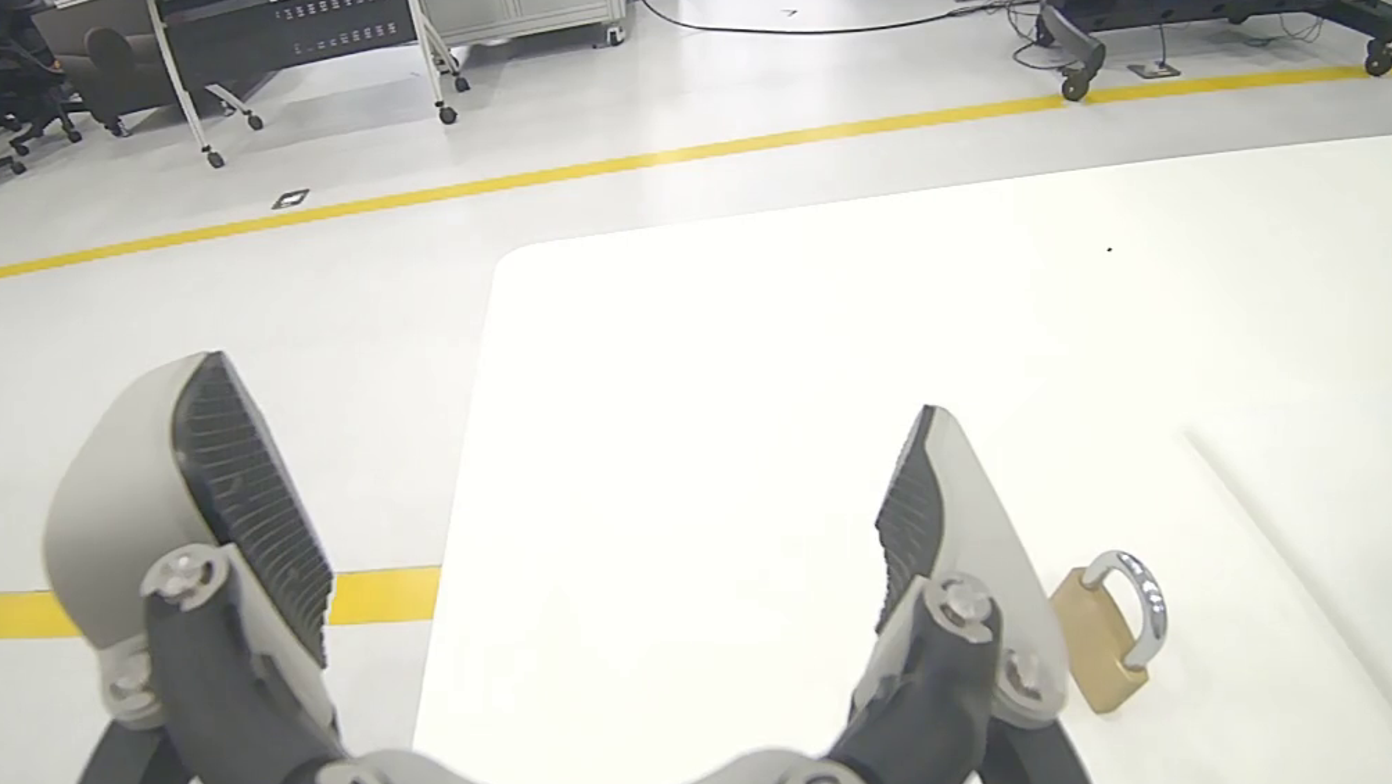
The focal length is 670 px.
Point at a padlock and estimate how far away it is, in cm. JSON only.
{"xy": [1104, 638], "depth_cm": 24.0}
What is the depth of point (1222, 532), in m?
0.279
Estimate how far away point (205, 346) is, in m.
1.841
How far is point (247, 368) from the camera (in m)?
1.731
